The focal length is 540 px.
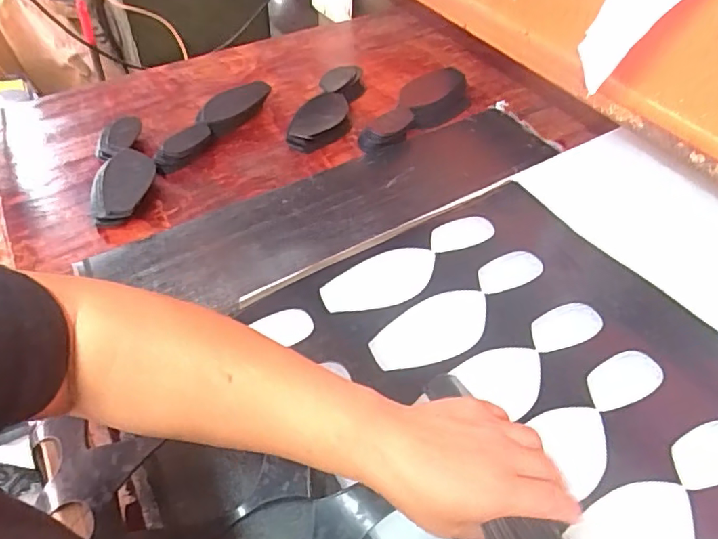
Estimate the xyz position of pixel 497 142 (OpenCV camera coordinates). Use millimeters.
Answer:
(184, -169, 721)

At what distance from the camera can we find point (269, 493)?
1.314 feet

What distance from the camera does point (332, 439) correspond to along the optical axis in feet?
0.998

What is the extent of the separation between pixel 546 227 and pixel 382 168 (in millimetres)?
221

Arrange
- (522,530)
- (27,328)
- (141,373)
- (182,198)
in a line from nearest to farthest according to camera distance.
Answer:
(27,328), (141,373), (522,530), (182,198)

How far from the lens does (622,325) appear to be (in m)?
0.469

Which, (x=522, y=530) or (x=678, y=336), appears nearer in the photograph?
(x=522, y=530)

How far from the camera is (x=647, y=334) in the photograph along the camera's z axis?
1.507 feet

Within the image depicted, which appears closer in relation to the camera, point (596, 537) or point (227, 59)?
point (596, 537)

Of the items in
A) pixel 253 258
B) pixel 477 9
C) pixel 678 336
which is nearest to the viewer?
pixel 678 336

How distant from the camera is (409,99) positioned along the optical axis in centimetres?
74.5

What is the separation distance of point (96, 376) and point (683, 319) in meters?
0.454

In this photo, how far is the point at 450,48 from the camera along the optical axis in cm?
91.3

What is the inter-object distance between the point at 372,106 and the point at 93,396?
61.4 centimetres

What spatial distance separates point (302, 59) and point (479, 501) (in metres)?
0.779

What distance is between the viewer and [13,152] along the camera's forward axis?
29.37 inches

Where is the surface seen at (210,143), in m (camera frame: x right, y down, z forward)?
(-0.198, -0.168, 0.724)

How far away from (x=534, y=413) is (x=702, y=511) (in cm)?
12.2

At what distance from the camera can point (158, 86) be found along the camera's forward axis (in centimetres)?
86.5

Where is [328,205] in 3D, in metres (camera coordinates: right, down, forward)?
(-0.036, -0.075, 0.638)

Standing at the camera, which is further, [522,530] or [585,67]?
[585,67]

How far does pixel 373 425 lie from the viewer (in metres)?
0.311

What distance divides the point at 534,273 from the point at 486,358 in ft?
0.370
